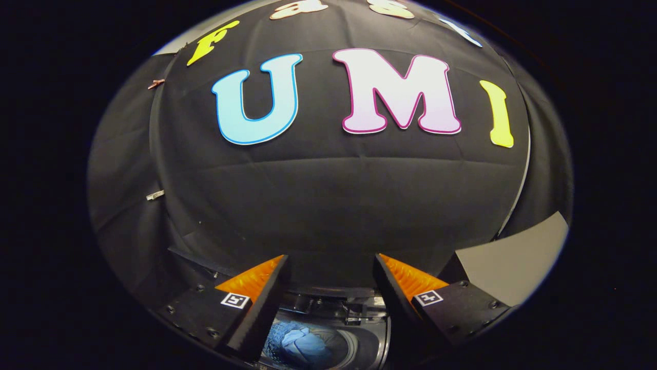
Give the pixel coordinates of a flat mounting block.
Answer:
(462, 311)

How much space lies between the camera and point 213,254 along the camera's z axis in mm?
675

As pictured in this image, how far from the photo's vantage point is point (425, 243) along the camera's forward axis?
0.514 meters

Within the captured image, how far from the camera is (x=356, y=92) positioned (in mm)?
355

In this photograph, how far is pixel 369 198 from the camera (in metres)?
0.468

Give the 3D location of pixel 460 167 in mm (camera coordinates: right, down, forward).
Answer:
(389, -87, 399)

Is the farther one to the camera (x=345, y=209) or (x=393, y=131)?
(x=345, y=209)

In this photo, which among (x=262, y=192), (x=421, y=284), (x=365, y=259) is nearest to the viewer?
(x=421, y=284)

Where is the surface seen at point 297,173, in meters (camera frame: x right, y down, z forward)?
(-0.098, -0.058, 0.459)

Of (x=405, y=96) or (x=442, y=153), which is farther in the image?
(x=442, y=153)

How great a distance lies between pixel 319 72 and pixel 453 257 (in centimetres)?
52.2

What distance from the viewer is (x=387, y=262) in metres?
0.127

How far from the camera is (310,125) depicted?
0.401m

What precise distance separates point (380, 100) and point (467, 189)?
0.414 m

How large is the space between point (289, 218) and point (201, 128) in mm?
496

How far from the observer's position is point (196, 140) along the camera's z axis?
1.429 feet

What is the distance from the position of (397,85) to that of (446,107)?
16.1 cm

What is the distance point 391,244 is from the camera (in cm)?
52.7
